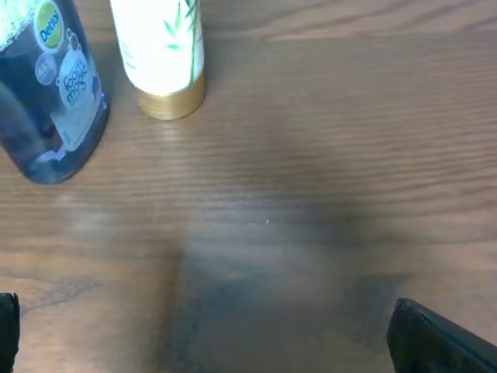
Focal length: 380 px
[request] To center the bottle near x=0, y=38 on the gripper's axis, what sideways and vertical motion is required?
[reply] Go 8.2 cm left and 6.4 cm up.
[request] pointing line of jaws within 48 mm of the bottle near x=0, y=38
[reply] no
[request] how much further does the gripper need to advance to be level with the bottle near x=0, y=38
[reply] 9.0 cm in the pointing direction.
